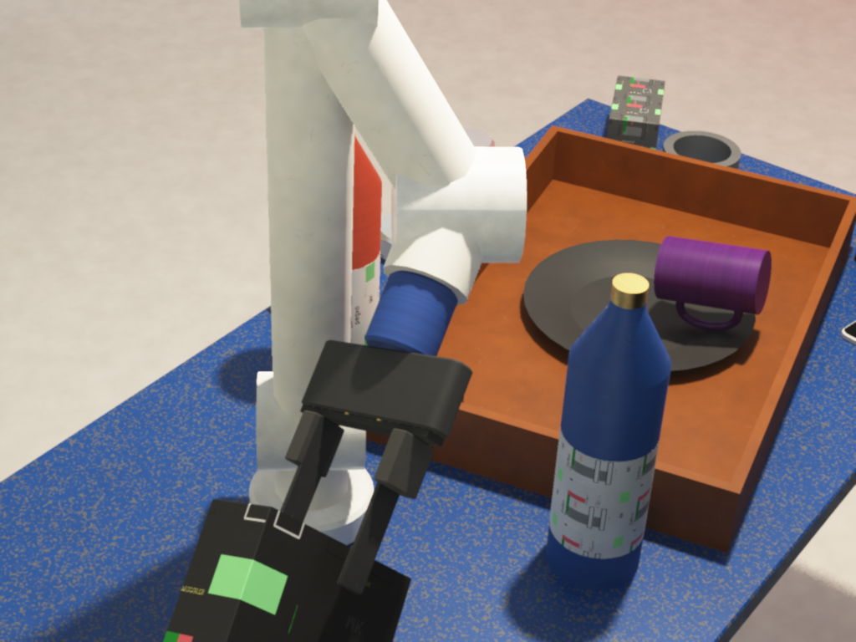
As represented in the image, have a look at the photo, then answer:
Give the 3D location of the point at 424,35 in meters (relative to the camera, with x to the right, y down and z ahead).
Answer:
(-0.010, -0.797, 4.322)

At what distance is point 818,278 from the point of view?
1.735m

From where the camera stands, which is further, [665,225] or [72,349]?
[72,349]

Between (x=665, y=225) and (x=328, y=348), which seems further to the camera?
(x=665, y=225)

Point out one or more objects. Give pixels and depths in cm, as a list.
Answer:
- box (636, 111): 205.3 cm
- mug (712, 278): 168.4 cm

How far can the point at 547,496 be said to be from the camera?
60.20 inches

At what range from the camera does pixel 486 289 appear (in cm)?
181.9

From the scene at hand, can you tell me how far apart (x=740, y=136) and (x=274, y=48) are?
9.612ft

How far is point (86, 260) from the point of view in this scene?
3326 millimetres

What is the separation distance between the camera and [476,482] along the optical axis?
1542 mm

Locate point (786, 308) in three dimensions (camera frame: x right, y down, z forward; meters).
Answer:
(0.419, -0.014, 1.812)

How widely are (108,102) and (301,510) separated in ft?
9.591

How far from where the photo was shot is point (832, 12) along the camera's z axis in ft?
14.994

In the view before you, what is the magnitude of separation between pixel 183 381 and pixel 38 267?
174.5cm

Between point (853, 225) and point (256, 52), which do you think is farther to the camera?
point (256, 52)

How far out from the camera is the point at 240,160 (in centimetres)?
370.4

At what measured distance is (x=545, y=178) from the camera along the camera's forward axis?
6.568ft

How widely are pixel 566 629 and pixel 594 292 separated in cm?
53.6
